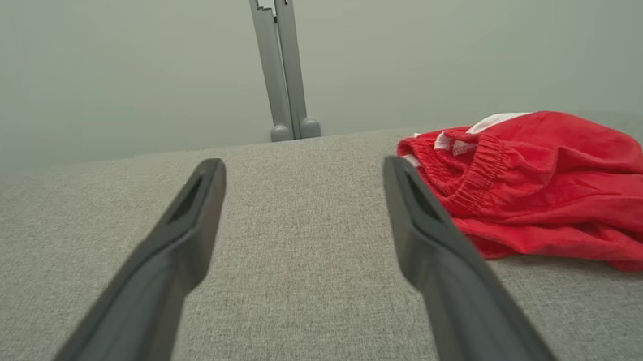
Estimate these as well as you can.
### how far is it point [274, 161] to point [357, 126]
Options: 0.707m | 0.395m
0.395m

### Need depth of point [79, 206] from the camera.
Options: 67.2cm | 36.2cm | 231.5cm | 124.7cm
36.2cm

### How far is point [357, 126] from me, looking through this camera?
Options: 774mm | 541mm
774mm

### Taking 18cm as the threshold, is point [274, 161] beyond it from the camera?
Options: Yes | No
Yes

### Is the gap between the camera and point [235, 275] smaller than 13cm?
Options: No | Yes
No

